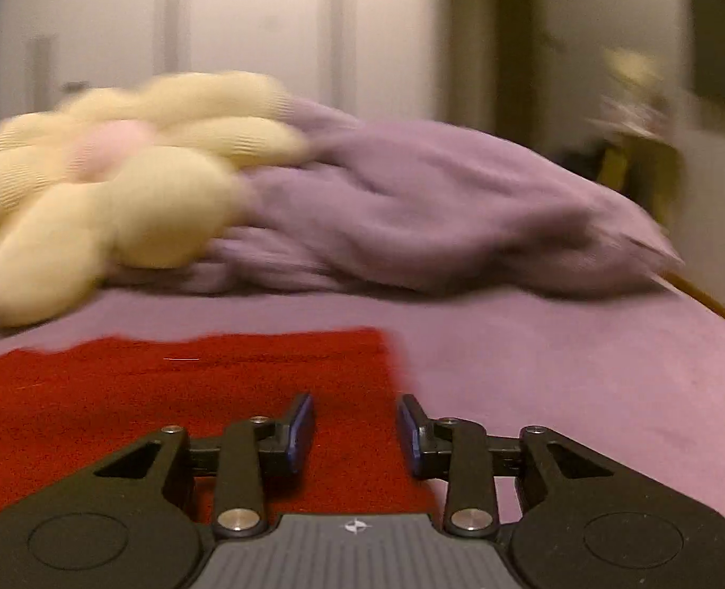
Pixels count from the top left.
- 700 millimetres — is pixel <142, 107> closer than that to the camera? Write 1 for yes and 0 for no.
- 1
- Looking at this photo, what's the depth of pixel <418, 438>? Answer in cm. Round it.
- 10 centimetres
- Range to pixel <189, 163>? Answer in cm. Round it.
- 35 centimetres
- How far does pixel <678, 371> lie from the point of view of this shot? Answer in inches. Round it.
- 8 inches
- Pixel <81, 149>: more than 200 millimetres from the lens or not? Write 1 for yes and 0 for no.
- 1
